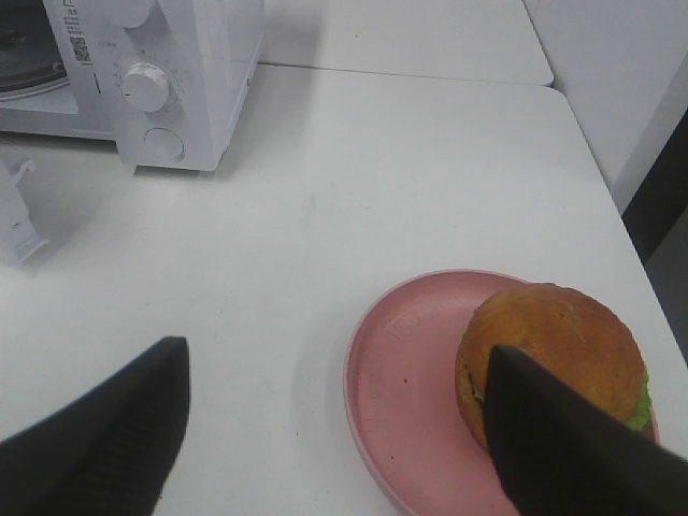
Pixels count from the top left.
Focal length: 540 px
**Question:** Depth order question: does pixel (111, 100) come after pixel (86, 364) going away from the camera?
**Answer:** Yes

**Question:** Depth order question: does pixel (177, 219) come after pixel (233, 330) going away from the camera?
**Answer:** Yes

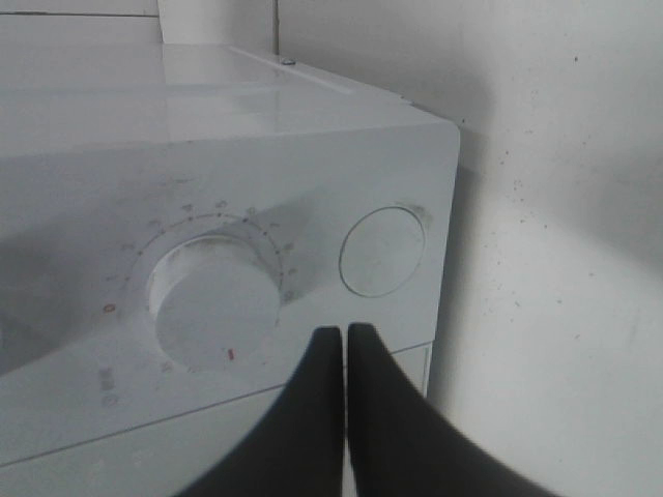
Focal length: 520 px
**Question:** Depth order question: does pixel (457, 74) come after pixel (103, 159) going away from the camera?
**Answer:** Yes

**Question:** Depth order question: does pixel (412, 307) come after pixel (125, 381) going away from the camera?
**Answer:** Yes

